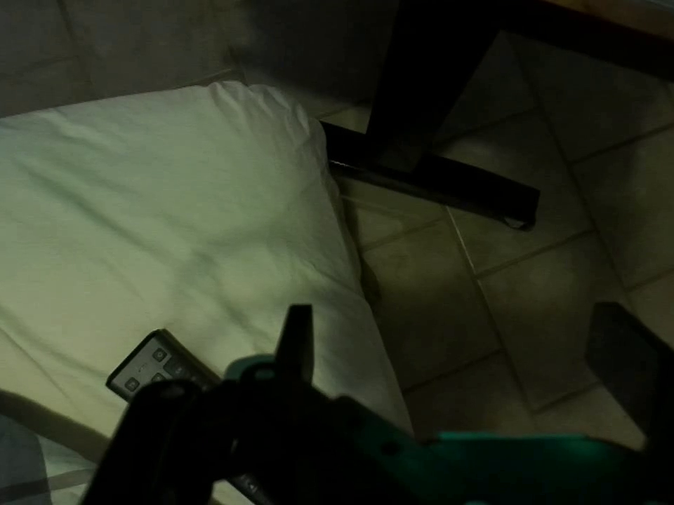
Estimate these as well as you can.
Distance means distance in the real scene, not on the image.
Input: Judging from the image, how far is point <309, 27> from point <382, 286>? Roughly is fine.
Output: roughly 61 cm
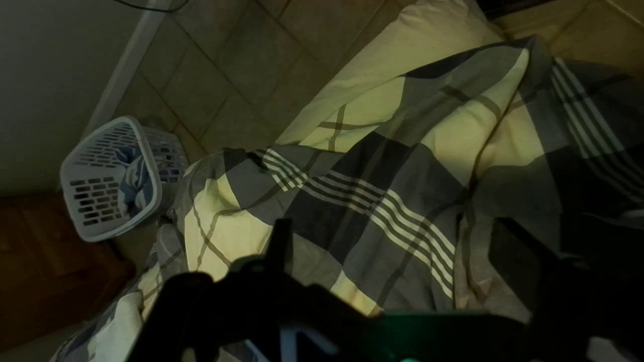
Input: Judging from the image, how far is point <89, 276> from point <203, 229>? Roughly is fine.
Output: roughly 159 cm
